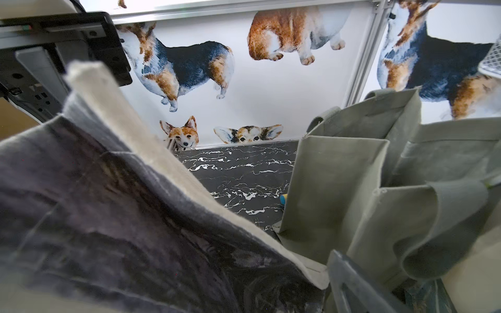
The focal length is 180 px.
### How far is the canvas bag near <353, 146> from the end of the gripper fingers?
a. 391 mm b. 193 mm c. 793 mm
b

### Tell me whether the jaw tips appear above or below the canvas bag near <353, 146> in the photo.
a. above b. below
b

